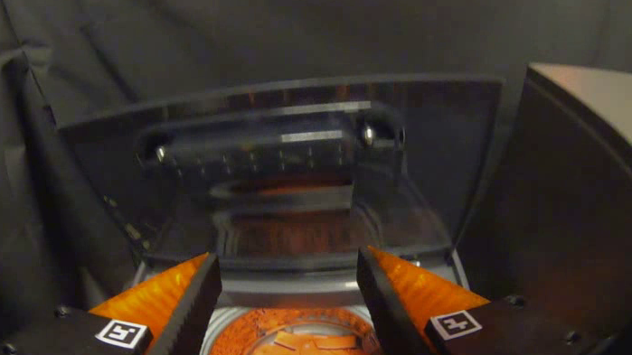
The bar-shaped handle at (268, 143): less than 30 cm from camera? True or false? true
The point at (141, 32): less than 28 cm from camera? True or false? false
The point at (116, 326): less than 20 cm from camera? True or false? true
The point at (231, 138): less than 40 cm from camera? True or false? true
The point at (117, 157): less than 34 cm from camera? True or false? true
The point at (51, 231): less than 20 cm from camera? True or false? false
